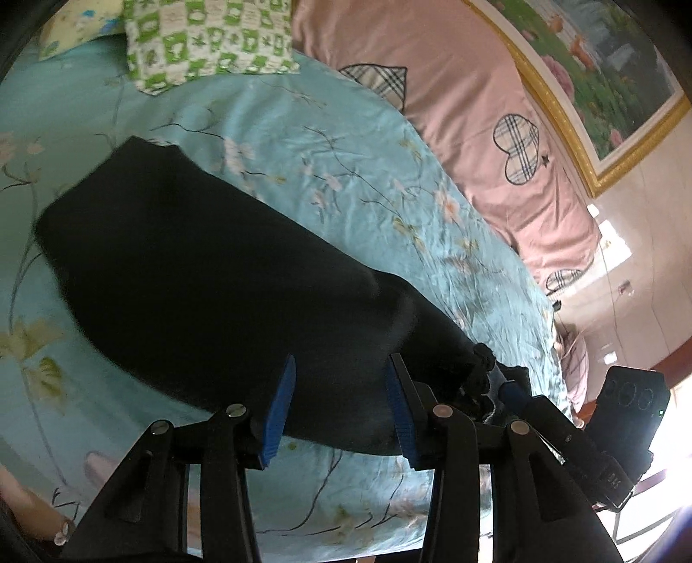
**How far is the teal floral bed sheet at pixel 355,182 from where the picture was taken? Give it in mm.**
Roughly 346 mm.

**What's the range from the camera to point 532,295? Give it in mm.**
Roughly 705 mm.

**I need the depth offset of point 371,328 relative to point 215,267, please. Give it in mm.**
Roughly 65 mm.

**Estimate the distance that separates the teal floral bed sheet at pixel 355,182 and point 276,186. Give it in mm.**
Roughly 134 mm.

